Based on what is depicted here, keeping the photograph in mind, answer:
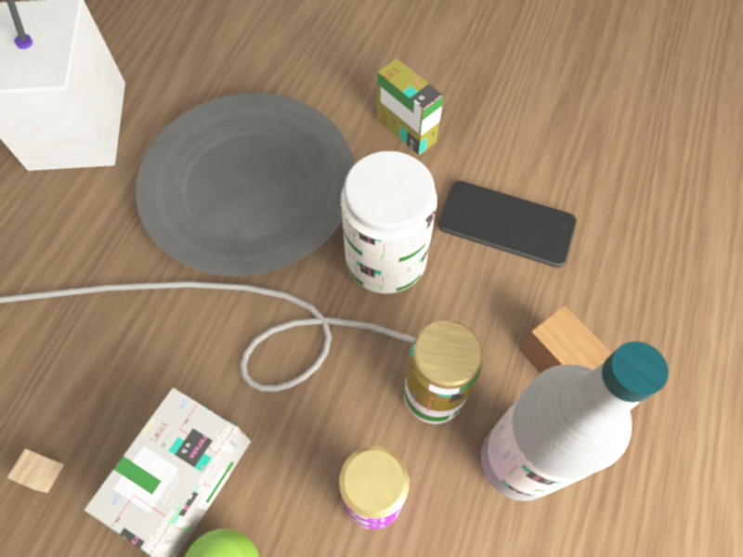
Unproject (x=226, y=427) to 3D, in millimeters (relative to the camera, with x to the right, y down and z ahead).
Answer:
(-128, 132, 551)

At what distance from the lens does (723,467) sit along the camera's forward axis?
60.4 centimetres

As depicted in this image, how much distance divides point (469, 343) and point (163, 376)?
0.325m

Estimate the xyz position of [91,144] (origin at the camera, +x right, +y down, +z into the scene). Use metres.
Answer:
(-0.321, -0.154, 0.715)

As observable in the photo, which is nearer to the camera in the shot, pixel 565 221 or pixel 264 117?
pixel 565 221

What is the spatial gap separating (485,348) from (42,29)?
582 mm

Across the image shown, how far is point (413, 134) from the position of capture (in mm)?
737

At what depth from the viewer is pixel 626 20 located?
85.8 centimetres

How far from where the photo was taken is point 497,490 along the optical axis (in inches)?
23.41

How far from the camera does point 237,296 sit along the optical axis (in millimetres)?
681

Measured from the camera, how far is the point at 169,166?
2.431 ft

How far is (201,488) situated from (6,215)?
41.9 centimetres

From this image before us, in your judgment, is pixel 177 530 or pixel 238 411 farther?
pixel 238 411

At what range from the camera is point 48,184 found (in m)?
0.744

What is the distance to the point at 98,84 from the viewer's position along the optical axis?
2.364 feet

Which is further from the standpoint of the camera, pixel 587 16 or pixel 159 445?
pixel 587 16

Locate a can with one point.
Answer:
(373, 485)

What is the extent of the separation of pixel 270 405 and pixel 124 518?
0.551 ft
